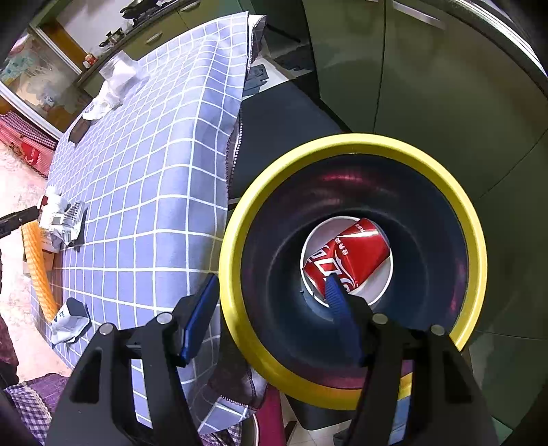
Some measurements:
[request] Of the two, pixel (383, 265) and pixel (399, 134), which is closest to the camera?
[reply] Looks like pixel (383, 265).
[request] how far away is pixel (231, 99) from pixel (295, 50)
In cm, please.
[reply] About 114.3 cm.
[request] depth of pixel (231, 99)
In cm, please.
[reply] Around 20.3 cm.
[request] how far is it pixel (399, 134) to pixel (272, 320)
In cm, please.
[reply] Just about 61.5 cm.
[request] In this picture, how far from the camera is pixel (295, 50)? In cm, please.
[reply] I'd say 91.6 cm.
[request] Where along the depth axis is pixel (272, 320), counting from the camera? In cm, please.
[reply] Approximately 18.5 cm.
